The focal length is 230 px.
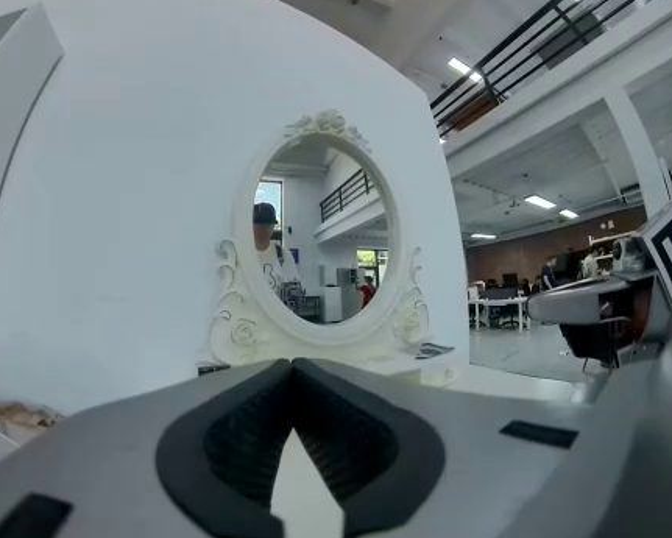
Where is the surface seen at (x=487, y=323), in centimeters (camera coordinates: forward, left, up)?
(566.0, -384.6, -143.0)

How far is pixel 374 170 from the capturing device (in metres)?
0.743

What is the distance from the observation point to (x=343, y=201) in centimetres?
72.2

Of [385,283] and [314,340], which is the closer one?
[314,340]

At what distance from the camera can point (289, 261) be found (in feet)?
2.003

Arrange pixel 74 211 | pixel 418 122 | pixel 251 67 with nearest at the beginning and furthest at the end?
pixel 74 211 < pixel 251 67 < pixel 418 122

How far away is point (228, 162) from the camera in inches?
21.54

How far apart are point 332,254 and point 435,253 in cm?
41.7

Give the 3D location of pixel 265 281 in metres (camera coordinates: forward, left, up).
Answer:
(0.548, 0.167, -0.032)

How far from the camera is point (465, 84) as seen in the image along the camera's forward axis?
9.323 ft

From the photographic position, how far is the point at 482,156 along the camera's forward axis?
2619mm

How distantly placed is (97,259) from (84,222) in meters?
0.109

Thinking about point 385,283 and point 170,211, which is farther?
point 385,283

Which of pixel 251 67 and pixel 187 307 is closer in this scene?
pixel 187 307

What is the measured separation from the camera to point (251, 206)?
1.788ft

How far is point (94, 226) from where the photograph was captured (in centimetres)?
39.0

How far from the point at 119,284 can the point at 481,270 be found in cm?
702.2

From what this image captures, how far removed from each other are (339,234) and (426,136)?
0.711 m

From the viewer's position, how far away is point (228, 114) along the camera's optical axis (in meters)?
0.553

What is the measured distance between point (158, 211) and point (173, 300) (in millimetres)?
227

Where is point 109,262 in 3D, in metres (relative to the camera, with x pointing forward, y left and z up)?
(0.408, 0.535, -0.001)

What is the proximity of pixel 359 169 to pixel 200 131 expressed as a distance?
1.727ft

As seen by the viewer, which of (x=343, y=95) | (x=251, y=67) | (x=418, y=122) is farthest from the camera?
(x=418, y=122)
